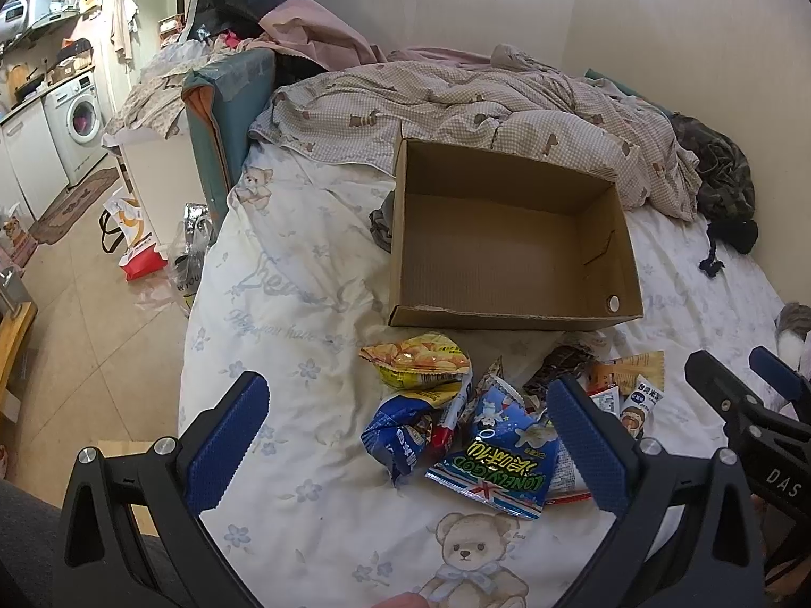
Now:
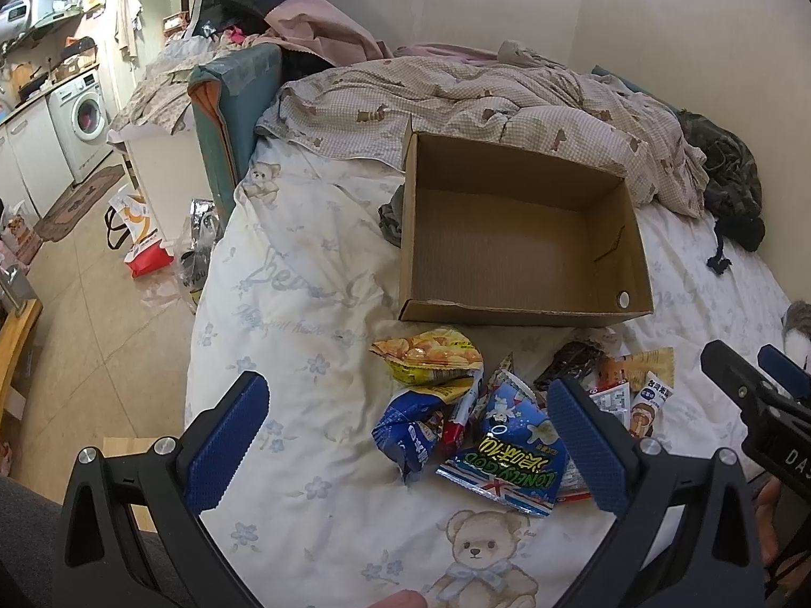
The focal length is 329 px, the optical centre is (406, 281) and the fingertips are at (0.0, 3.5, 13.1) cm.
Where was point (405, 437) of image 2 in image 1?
[393, 441]
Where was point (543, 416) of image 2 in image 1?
[531, 420]
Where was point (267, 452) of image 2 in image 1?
[259, 456]
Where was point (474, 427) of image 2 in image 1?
[462, 431]
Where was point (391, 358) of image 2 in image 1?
[380, 363]
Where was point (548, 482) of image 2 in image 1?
[536, 485]
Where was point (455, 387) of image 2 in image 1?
[443, 391]
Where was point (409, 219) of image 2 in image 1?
[398, 225]
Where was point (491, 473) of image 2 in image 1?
[480, 476]
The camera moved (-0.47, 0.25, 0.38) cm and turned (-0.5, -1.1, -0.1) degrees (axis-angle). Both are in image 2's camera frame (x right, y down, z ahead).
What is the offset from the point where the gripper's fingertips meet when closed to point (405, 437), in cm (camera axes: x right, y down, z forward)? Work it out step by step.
In image 1: (393, 441)
Lens distortion: small
Without the rotation = (393, 441) rotated by (0.5, 1.1, 0.1) degrees = (399, 437)
Shift in x = 399 - 405 = -6 px, too small to triangulate
Depth by eye: about 22.1 cm
Right of the camera: about -0.1 cm
Down from the camera: about 11.4 cm
Offset = (right, down, depth) - fingertips = (-0.1, 11.4, 22.1) - (0.0, 3.5, 13.1) = (-0.1, 7.9, 9.0) cm
Between the fingers? no
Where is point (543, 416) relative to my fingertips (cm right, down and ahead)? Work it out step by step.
In image 1: (531, 420)
Lens distortion: too large to triangulate
Depth by eye: about 22.7 cm
Right of the camera: about 10.7 cm
Down from the camera: about 10.6 cm
Offset = (right, down, depth) - fingertips = (10.7, 10.6, 22.7) - (0.0, 3.5, 13.1) = (10.7, 7.1, 9.6) cm
Between the fingers? no
